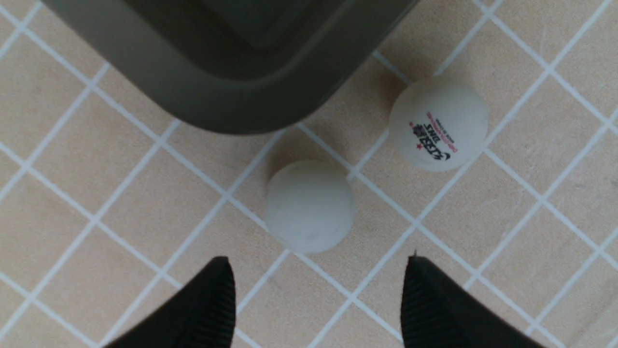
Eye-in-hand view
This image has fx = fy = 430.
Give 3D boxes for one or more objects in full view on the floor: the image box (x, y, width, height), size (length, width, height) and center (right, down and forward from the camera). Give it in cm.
1. white ping pong ball: [389, 77, 100, 95]; [3.7, 3.7, 3.9]; [5.2, -2.1, 19.0] cm

